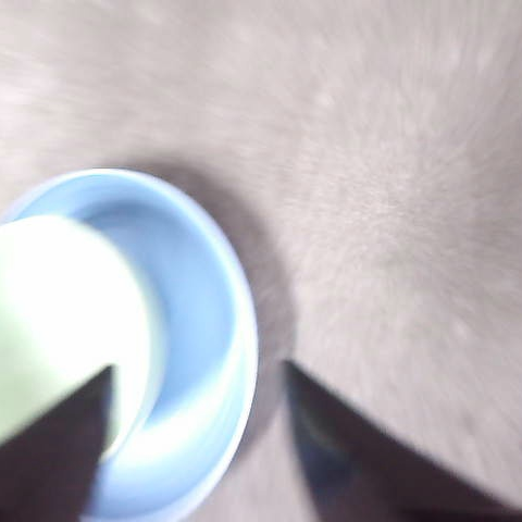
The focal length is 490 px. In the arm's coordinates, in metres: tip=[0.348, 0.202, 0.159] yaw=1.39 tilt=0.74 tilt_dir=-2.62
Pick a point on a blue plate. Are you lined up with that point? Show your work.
Blue plate: at (170, 464)
Going straight down, the gripper lands at: (335, 363)
Error right in the picture ≈ -0.086 m
Error up in the picture ≈ -0.054 m
Picture right, in the arm's axes = (cos(yaw), sin(yaw)) = (cos(1.39), sin(1.39)) = (0.180, 0.984)
Picture up, in the arm's axes = (-sin(yaw), cos(yaw)) = (-0.984, 0.180)
Move = error right * picture right + error up * picture up = -0.086 * (0.180, 0.984) + (-0.054) * (-0.984, 0.180) = (0.038, -0.094) m
Goal = tip + move = (0.348, 0.202) + (0.038, -0.094) = (0.386, 0.108) m
Distance to move = sqrt(0.038^2 + (-0.094)^2) = 0.101 m
Lined up (within 0.02 m)? 0.101 >= 0.02, so no
